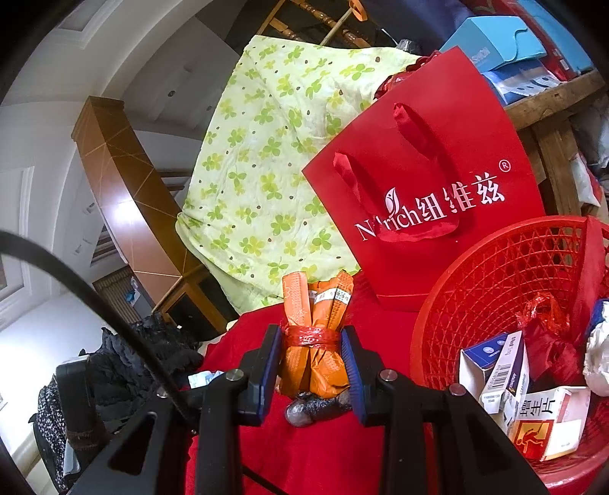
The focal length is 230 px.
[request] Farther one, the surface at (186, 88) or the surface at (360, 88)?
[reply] I think the surface at (186, 88).
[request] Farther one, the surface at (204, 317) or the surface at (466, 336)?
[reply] I think the surface at (204, 317).
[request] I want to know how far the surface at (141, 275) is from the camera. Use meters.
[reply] 1.23 meters or so.
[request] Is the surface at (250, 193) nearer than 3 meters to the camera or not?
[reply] yes
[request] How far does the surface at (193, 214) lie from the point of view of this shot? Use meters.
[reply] Its depth is about 1.25 meters.
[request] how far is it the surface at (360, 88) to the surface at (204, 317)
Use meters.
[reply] roughly 1.28 meters
